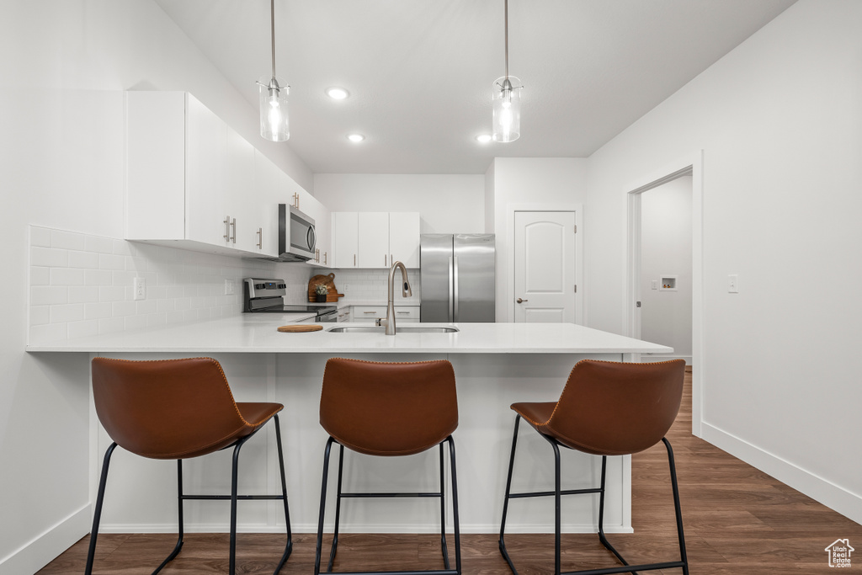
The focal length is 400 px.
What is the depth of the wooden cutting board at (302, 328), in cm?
191.3
